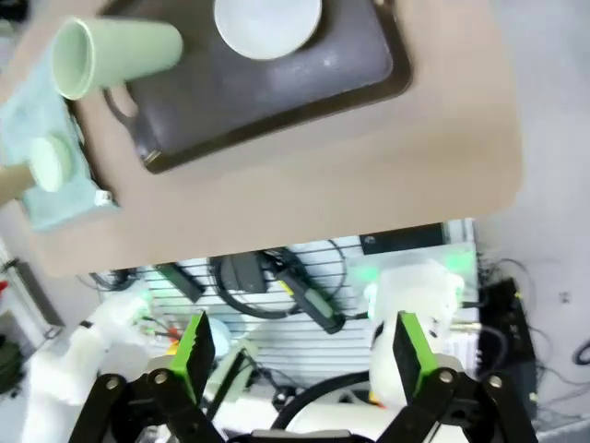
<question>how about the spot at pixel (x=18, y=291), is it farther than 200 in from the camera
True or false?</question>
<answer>False.</answer>
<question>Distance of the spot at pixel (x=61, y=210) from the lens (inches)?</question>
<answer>Roughly 23.9 in from the viewpoint.</answer>
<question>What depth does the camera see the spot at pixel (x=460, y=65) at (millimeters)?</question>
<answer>It's roughly 302 mm from the lens.</answer>
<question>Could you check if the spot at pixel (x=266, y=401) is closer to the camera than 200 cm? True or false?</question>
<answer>True.</answer>
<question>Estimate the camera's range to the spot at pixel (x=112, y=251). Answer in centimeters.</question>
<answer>Approximately 63.4 cm.</answer>
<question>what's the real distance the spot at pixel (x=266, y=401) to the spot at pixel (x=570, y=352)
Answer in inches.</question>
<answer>It's about 69.5 in.</answer>
